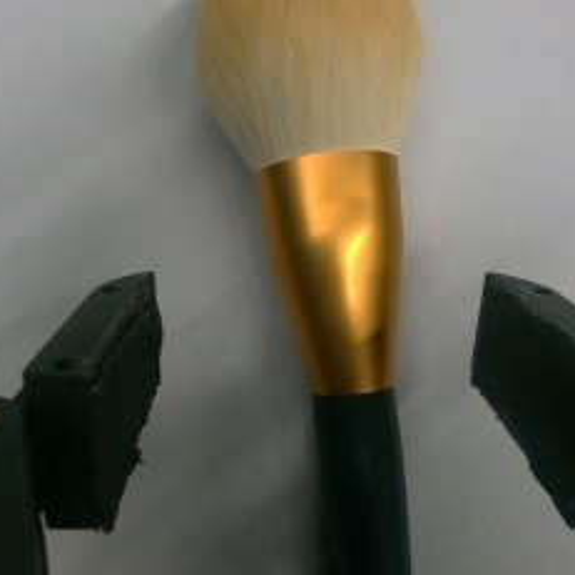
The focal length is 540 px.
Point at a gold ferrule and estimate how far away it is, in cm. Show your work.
Pixel: (327, 192)
Edge pixels: (325, 155), (345, 391)
Span in pixels = √((345 - 325)² + (391 - 155)²) = 237 px
True span ≈ 4.6 cm
Distance from the camera = focal length · true span / span in pixels = 540 · 4.6 / 237 = 10.5 cm
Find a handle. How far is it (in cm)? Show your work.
Pixel: (357, 421)
Edge pixels: (322, 489), (404, 480)
Span in pixels = √((404 - 322)² + (489 - 480)²) = 82 px
True span ≈ 1.6 cm
Distance from the camera = focal length · true span / span in pixels = 540 · 1.6 / 82 = 10.5 cm
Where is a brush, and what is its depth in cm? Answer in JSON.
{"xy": [309, 41], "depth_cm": 9.8}
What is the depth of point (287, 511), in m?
0.123
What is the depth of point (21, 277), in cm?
12.7
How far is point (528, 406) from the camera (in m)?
0.083
